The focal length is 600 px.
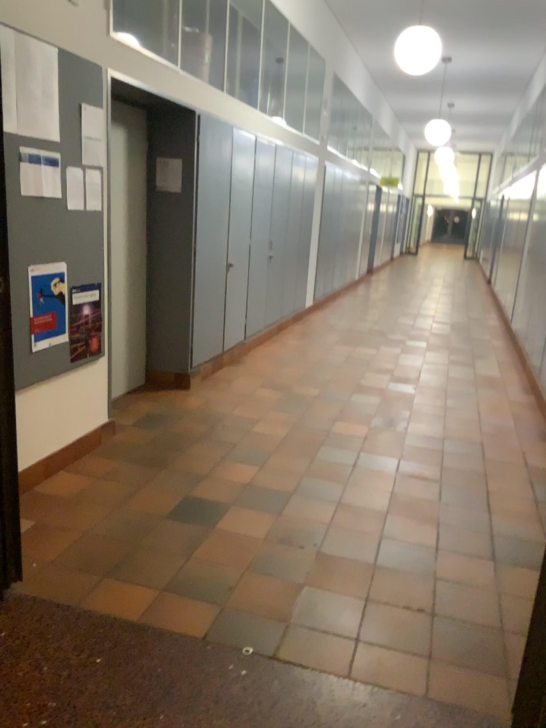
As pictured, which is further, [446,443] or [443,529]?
[446,443]

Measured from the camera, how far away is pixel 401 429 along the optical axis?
14.0 ft

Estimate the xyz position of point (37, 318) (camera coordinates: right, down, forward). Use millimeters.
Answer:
(-1137, -182, 2912)

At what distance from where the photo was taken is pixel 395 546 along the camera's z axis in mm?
2773

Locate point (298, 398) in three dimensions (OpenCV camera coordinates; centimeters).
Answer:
(21, 34, 480)

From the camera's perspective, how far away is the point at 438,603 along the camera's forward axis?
2.37 meters

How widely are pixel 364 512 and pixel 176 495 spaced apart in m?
0.97

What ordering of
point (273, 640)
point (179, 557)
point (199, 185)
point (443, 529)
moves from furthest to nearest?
point (199, 185) > point (443, 529) > point (179, 557) > point (273, 640)

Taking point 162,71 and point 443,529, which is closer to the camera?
point 443,529

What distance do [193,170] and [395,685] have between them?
3.75 meters

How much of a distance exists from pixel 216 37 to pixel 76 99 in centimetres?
220

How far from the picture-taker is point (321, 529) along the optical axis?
288cm

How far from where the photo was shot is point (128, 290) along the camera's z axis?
459 centimetres

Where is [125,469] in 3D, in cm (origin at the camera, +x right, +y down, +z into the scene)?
(-82, 63, 335)

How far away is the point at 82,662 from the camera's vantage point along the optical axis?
1942mm

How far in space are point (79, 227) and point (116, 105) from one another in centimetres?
140

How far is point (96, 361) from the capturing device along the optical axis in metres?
3.54

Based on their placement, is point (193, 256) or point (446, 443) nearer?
point (446, 443)

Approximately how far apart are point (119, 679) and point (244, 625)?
1.55 ft

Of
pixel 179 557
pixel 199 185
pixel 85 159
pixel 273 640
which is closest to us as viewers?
pixel 273 640

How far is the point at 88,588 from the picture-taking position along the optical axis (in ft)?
7.58

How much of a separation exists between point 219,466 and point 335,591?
127cm

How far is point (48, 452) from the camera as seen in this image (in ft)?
10.5
